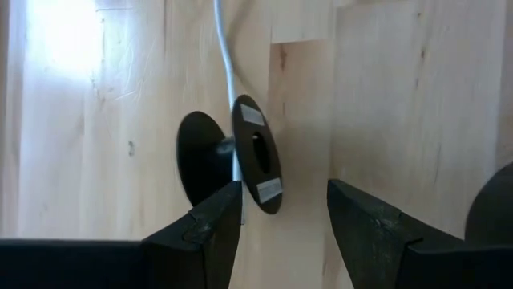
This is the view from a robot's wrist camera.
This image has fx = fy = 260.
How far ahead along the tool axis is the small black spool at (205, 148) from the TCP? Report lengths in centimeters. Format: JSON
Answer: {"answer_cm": 3.5}
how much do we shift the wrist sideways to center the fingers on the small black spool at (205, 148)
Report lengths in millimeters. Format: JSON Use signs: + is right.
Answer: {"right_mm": -39}
